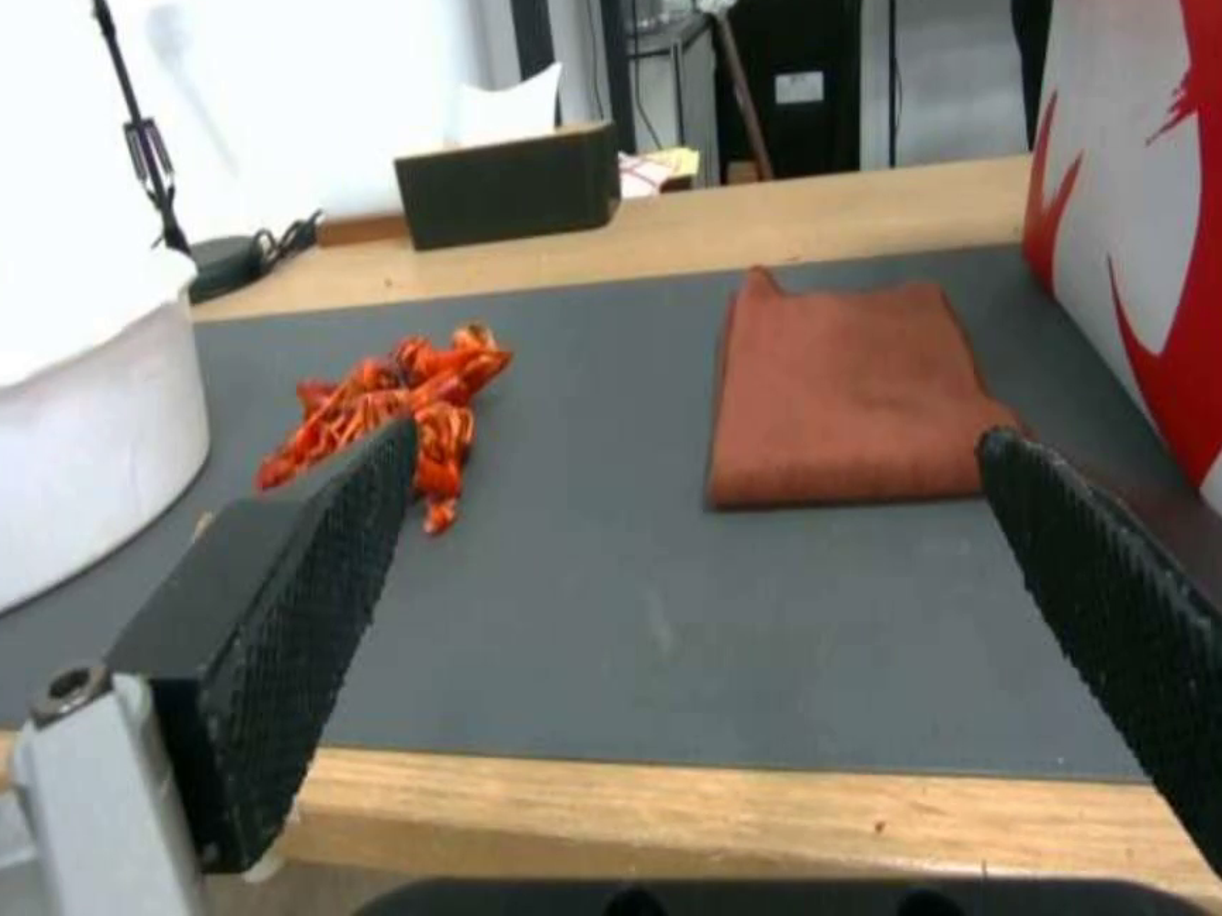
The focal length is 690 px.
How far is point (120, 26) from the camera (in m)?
0.876
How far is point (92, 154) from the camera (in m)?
0.950
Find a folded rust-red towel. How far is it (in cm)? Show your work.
Pixel: (843, 390)
Edges: (716, 386), (1015, 412)
Size in the image = sqrt((1015 - 716)^2 + (412 - 386)^2) = 300 px
True size ≈ 14.8 cm
Depth = focal length * true size / size in the image = 690 * 14.8 / 300 = 34.0 cm
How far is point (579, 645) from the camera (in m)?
0.279
